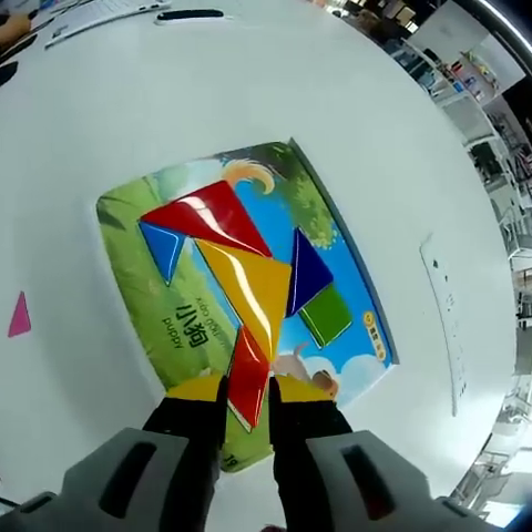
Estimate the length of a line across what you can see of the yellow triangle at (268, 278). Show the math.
True size: about 4.2 cm
Edges: (231, 302), (289, 266)
Size in pixels = sqrt((289 - 231)^2 + (302 - 266)^2) = 68 px
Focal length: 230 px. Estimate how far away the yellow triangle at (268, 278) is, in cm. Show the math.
Distance from the camera = focal length * true size / size in pixels = 230 * 4.2 / 68 = 14.2 cm
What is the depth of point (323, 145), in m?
0.21
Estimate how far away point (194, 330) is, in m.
0.12
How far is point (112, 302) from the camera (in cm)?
13.4
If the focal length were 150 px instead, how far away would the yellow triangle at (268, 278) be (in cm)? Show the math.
Distance from the camera = focal length * true size / size in pixels = 150 * 4.2 / 68 = 9.3 cm
